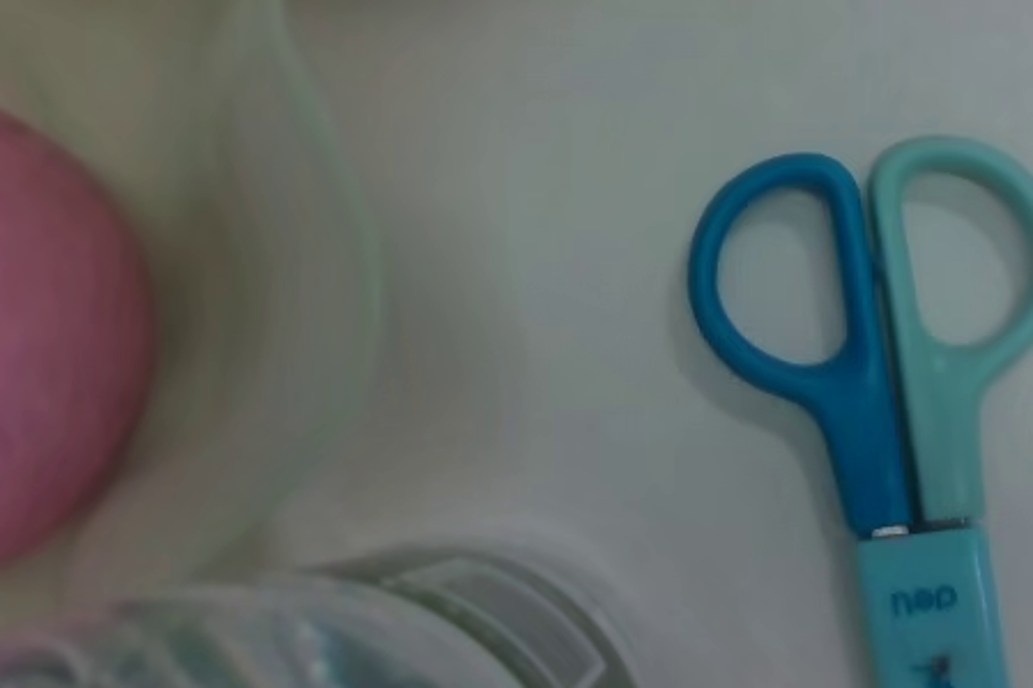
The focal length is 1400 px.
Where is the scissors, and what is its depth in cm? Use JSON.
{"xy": [900, 442], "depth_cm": 19.9}
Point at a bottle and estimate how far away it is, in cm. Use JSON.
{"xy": [452, 661], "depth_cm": 11.7}
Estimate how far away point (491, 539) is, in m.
0.204
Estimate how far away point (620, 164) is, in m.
0.211
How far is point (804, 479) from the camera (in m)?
0.201
